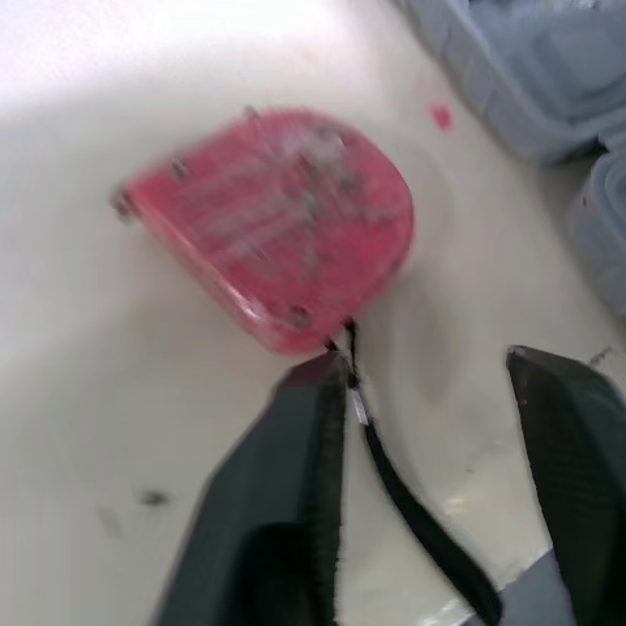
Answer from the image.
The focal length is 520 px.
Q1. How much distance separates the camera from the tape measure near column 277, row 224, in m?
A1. 0.118 m

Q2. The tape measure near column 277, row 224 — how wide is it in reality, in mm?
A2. 54 mm

